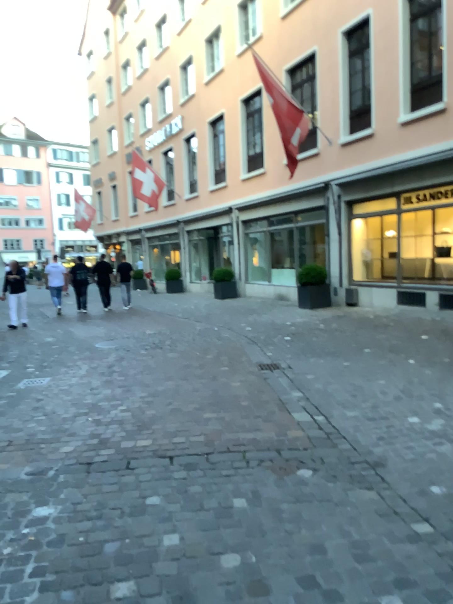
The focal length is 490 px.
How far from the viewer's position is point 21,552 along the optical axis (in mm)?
2266

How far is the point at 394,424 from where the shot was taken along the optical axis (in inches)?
150

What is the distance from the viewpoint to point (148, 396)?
15.8 ft

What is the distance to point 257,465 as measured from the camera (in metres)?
3.18

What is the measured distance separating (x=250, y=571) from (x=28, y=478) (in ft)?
5.58

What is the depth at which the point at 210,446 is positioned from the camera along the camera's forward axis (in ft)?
11.5

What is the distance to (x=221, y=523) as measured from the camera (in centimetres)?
245

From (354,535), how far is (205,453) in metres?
1.28

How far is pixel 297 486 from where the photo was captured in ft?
9.44

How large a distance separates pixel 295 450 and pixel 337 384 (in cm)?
159

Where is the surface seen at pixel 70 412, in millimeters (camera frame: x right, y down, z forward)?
(-1391, 1057, 4449)

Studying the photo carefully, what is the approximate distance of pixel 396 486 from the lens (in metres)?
2.84

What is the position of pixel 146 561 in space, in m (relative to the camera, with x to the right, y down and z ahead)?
(-0.35, 1.16, 2.16)

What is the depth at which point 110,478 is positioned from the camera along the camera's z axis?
3012 mm

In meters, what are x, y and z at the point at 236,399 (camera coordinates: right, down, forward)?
(0.10, 0.97, 4.63)
